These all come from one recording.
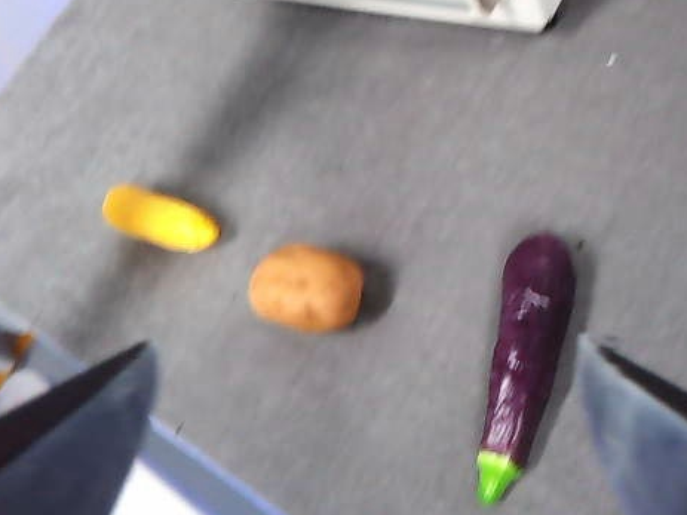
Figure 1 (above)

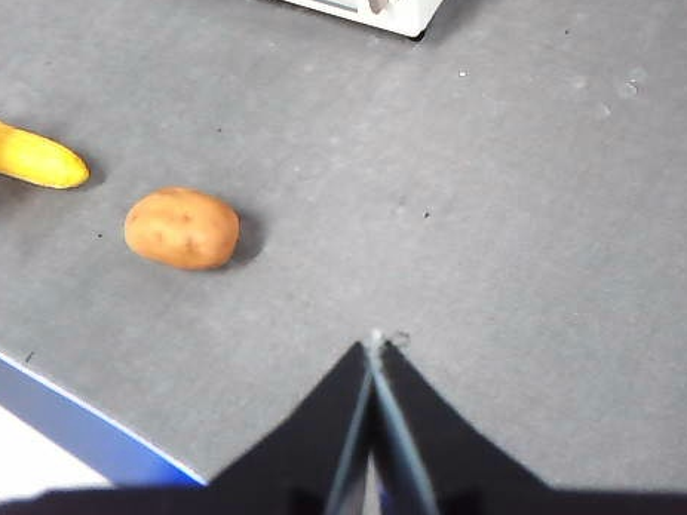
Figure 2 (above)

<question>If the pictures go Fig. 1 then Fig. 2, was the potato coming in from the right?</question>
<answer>yes</answer>
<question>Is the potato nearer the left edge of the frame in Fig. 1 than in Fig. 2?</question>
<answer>no</answer>
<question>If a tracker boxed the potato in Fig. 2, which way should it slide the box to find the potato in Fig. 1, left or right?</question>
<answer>right</answer>
